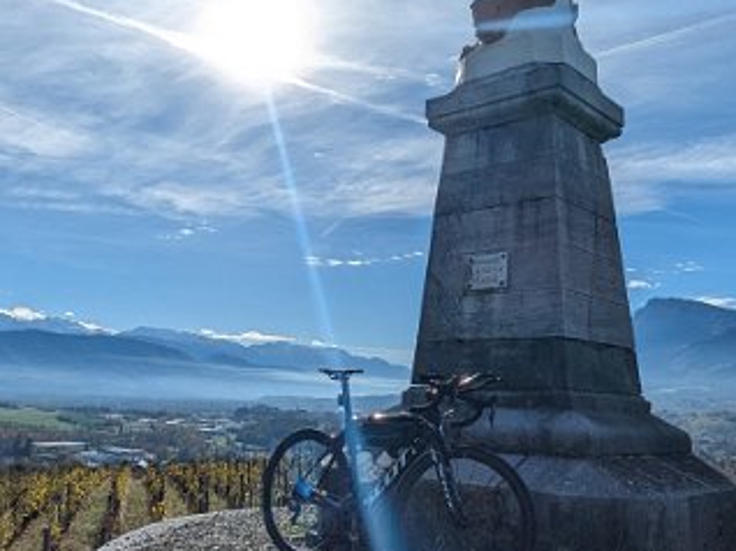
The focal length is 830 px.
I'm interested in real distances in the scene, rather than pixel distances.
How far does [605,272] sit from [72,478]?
71.6 ft

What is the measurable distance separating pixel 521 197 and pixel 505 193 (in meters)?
0.18

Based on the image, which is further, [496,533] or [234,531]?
[234,531]

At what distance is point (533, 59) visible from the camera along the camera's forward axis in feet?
28.0

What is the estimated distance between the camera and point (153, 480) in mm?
24374

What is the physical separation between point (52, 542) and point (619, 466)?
11.9 metres

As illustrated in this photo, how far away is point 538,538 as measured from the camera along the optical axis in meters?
6.30

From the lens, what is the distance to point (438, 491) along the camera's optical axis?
6750 millimetres

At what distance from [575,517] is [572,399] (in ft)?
4.71

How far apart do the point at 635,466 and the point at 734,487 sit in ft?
3.35

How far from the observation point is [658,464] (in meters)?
7.36

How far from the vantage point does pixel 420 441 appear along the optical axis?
667 centimetres

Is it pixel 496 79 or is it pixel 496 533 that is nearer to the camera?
pixel 496 533

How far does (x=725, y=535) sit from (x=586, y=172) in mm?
3555

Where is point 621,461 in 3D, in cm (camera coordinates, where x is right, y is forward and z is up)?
(204, 703, -152)

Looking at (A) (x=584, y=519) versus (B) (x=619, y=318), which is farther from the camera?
(B) (x=619, y=318)

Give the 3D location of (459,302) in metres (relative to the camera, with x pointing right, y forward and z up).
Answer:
(0.87, 8.20, -0.26)

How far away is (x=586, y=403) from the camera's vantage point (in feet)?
24.7

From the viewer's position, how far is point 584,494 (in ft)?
20.4

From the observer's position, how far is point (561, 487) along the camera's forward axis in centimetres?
636

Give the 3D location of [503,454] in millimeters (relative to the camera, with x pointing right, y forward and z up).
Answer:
(1128, 7210, -1527)
